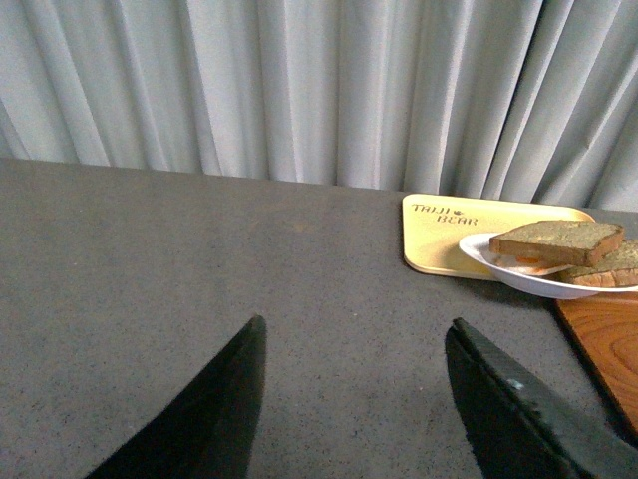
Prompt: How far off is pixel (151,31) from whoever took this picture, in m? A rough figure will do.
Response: 0.66

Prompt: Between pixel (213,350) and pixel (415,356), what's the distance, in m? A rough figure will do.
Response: 0.21

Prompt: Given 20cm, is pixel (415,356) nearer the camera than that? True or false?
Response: false

